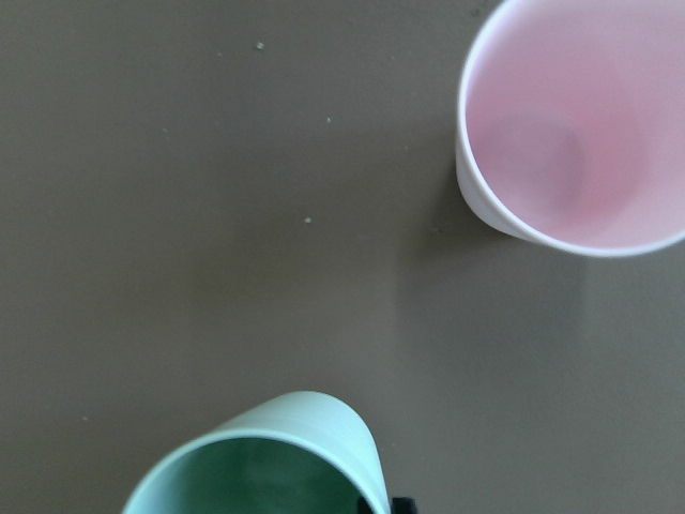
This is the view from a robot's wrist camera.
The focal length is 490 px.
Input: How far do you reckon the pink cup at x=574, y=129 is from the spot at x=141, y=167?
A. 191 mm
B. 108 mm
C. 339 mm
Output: A
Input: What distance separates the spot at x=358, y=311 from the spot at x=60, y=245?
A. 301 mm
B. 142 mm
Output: B
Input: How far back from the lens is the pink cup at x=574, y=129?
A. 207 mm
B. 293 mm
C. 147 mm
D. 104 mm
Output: A
